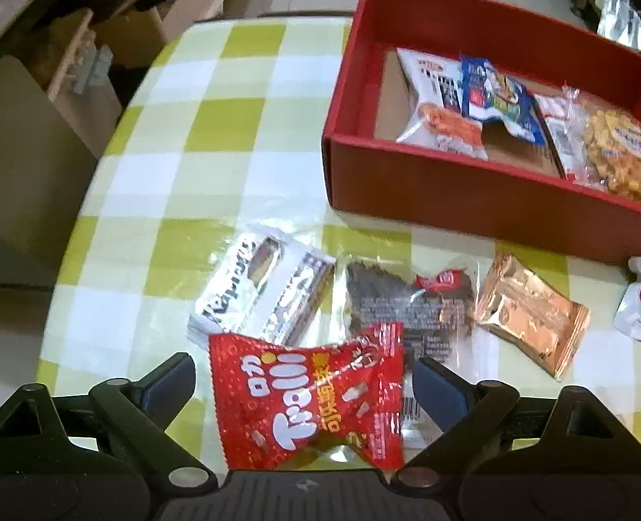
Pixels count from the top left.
### In this picture, how far from the camera is the surface at (246, 63)?
It's 30.8 cm away.

### In this picture, how far from the camera is the surface at (117, 221)?
It's 25.3 cm away.

### In this picture, how far from the camera is the surface at (153, 87)?
It's 30.7 cm away.

### In this picture, how far from the camera is the surface at (566, 351)?
It's 20.0 cm away.

